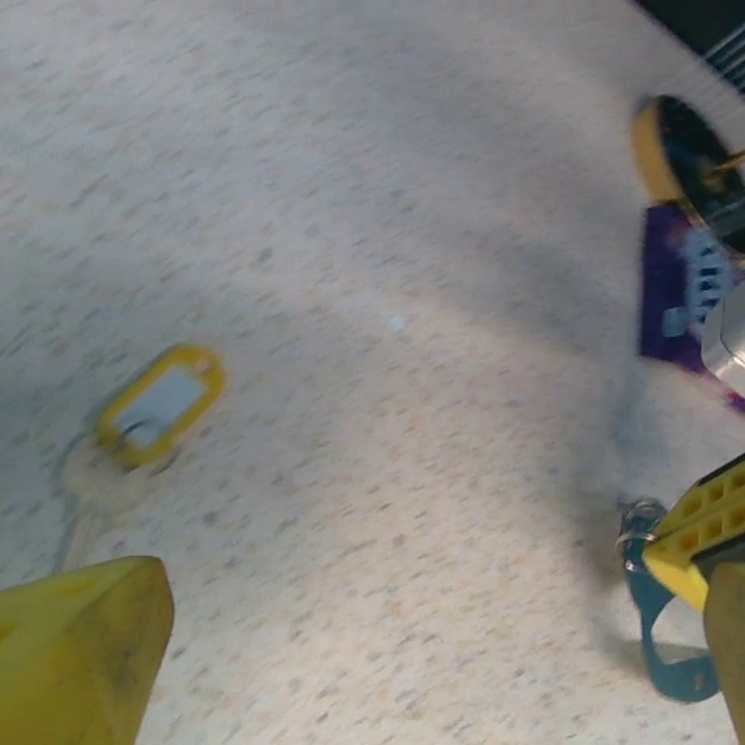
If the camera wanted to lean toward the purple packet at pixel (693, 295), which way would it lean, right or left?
right
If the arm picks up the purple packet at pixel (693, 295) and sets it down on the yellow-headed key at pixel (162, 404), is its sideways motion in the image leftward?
yes
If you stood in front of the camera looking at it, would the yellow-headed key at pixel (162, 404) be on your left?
no
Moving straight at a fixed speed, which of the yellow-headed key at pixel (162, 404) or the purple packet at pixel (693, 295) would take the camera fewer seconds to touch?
the yellow-headed key
